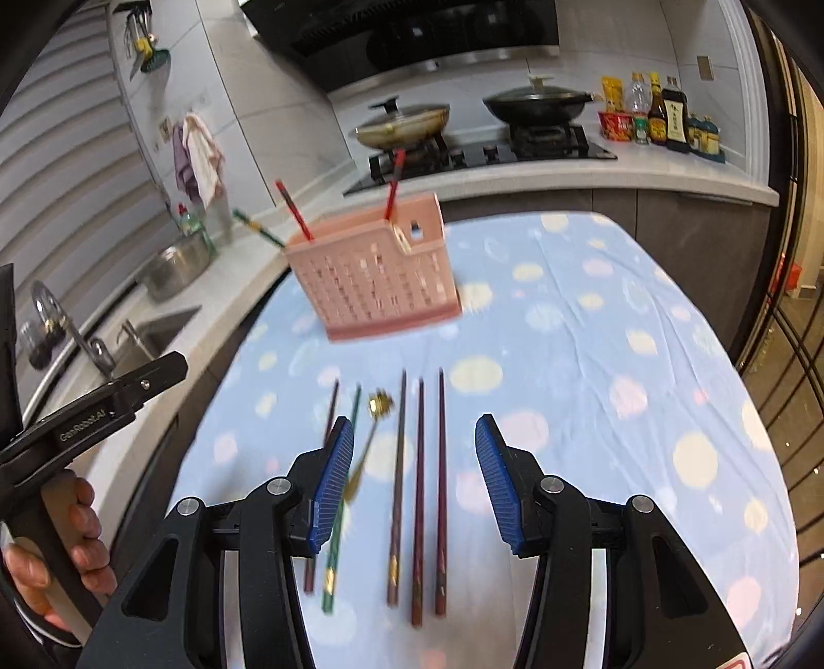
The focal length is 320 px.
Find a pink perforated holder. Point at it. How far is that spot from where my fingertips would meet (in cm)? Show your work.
Where the fingertips would meet: pixel (416, 434), depth ≈ 12.9 cm
Pink perforated holder: pixel (367, 282), depth ≈ 35.8 cm
Forward = object depth - fingertip depth = 35.8 - 12.9 = 22.9 cm
Right of the fingertips ≈ -5.4 cm
Down from the fingertips ≈ -10.9 cm
Straight-line distance = √(forward² + right² + down²) = √(22.9² + (-5.4)² + (-10.9)²) = 25.9 cm
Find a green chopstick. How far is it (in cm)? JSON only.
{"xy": [327, 602], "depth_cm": 18.5}
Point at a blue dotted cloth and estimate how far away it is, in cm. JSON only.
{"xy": [593, 363], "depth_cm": 28.6}
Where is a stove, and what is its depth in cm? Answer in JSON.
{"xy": [559, 142], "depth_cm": 70.6}
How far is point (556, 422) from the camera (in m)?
0.26
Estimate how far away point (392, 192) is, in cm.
33.1
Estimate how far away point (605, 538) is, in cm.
6.1
